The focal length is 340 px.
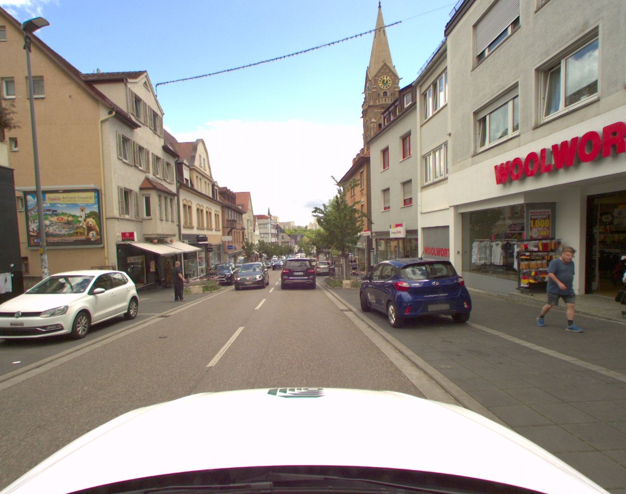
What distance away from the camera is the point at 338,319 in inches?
343

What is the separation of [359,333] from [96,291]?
6152mm

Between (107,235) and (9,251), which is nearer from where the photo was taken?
(9,251)

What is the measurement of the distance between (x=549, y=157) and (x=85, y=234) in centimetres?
1874

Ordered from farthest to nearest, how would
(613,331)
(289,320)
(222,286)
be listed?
(222,286) → (289,320) → (613,331)

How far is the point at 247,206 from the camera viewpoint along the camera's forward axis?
77.1m

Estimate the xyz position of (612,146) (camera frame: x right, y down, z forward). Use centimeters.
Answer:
(574, -191, 707)

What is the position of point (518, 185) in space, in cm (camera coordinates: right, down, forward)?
(567, -168, 1000)

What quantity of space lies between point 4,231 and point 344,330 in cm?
1061

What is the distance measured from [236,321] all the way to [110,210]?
39.4 feet

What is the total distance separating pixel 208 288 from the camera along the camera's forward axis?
62.1 feet

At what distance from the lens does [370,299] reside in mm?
9308

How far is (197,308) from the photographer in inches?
454

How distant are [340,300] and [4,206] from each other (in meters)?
11.4

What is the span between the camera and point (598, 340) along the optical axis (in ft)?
18.6

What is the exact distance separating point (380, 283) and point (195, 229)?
26.1m

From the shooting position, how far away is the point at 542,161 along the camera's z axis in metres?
8.81

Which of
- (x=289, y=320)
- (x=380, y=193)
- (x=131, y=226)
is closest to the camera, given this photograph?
(x=289, y=320)

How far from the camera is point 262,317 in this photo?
29.6 feet

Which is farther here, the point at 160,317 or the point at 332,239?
the point at 332,239

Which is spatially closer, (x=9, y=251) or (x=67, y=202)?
(x=9, y=251)

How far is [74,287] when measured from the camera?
857 centimetres

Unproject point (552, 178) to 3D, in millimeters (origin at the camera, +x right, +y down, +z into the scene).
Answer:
(5760, -1613, 8737)
